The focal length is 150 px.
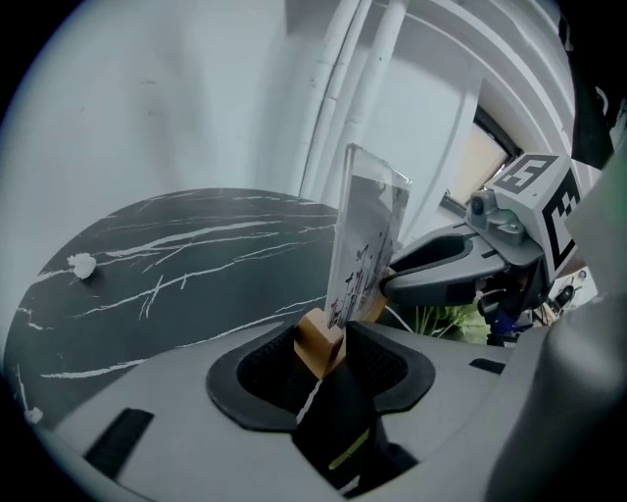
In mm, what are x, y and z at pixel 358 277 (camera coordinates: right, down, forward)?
(24, 15, 81)

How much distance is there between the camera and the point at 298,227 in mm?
287

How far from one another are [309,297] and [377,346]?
0.099 m

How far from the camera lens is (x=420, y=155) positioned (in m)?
0.619

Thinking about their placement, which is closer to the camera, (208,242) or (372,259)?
(372,259)

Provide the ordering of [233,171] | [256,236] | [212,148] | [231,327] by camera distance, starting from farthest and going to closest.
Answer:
[233,171], [212,148], [256,236], [231,327]

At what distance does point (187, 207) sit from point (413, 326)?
1.455ft

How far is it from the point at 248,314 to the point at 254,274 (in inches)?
2.10

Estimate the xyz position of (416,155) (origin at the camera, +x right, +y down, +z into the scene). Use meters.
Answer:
(0.545, -0.516, 0.623)

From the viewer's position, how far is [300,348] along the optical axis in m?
0.108

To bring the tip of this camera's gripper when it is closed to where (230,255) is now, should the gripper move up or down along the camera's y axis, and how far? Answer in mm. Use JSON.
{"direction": "up", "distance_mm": 48}

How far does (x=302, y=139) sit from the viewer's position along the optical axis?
495mm

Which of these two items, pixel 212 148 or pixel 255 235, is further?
pixel 212 148

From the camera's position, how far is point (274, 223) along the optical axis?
0.278 m

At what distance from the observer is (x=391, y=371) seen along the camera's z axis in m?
0.058

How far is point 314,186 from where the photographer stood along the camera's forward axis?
0.621 m

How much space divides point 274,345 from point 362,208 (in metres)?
0.091

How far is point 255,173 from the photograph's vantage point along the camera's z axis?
2.460 ft

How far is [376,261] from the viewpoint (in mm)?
92

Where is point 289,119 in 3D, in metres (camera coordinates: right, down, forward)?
(-0.112, -0.563, 0.503)

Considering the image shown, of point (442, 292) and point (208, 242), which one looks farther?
point (208, 242)

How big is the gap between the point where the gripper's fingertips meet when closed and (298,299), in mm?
53

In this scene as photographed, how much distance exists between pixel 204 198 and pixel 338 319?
0.385m

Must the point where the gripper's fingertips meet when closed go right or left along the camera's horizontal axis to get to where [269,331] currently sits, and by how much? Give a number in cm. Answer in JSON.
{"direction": "left", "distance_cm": 3.8}

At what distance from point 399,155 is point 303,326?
894 millimetres

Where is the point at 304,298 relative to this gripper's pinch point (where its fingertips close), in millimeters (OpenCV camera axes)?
(-21, -1, 49)

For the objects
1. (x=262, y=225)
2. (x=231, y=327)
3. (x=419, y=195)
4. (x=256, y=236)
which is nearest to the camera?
(x=231, y=327)
